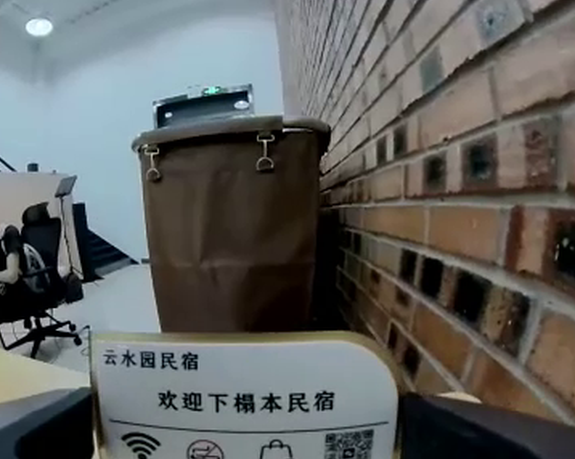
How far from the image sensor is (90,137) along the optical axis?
3.848m

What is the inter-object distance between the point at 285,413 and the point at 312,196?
1.415 ft

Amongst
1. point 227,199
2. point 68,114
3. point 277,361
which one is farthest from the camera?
point 68,114

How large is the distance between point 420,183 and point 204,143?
1.196ft

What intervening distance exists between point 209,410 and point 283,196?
0.416m

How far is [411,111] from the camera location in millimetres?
314

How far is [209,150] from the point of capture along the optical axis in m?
0.443

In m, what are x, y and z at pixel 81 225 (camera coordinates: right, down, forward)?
(-3.067, -0.192, 2.897)

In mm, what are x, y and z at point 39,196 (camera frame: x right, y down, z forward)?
(-3149, -604, 2218)

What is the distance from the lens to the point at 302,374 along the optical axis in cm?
6.7

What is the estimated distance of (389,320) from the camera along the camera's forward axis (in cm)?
38.0

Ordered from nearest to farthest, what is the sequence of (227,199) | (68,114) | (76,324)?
(227,199) → (76,324) → (68,114)

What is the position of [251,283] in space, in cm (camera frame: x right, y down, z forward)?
(-6.8, 10.2, 45.0)

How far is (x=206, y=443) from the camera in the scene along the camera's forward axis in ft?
0.181

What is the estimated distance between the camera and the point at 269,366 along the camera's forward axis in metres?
0.067

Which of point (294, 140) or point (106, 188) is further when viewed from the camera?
point (106, 188)

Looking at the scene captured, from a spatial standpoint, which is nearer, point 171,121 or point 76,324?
point 76,324

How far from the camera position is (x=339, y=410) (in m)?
0.064

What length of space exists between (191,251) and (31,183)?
351.3cm

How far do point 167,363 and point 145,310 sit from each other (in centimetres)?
243.6

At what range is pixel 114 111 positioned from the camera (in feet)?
12.706

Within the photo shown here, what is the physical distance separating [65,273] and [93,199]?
91.57 inches
